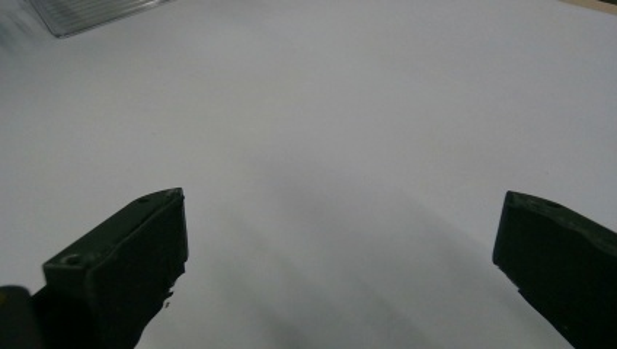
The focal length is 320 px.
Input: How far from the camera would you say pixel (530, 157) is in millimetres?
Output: 178 millimeters
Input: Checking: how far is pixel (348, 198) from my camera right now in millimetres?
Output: 162 millimeters
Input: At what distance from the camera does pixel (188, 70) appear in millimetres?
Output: 235 millimeters
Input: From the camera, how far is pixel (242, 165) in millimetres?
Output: 176 millimeters
